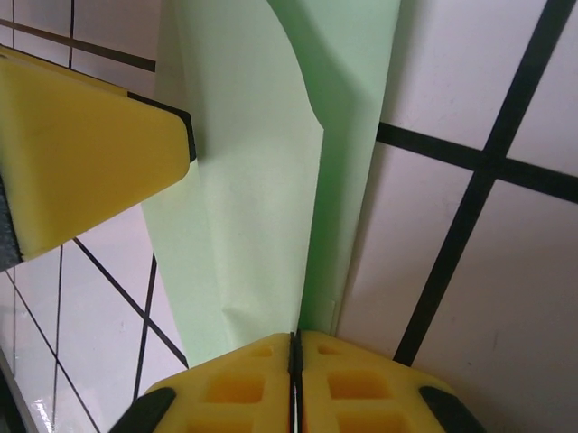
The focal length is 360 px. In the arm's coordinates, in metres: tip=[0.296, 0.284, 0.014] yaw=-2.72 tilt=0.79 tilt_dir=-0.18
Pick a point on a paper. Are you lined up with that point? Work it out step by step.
Paper: at (253, 207)
Where the gripper would land if it went straight down: (304, 347)
Error right in the image ≈ -0.011 m
Error up in the image ≈ 0.038 m
Image right, in the arm's axes = (cos(yaw), sin(yaw)) = (cos(-2.72), sin(-2.72)) = (-0.912, -0.409)
Image up, in the arm's axes = (-sin(yaw), cos(yaw)) = (0.409, -0.912)
Move = error right · image right + error up · image up = -0.011 · (-0.912, -0.409) + 0.038 · (0.409, -0.912) = (0.026, -0.030) m
Goal = tip + move = (0.296, 0.284) + (0.026, -0.030) = (0.322, 0.254) m
Distance to move = √(0.026² + (-0.030)²) = 0.040 m
Lined up (within 0.02 m)? 0.040 ≥ 0.02, so no
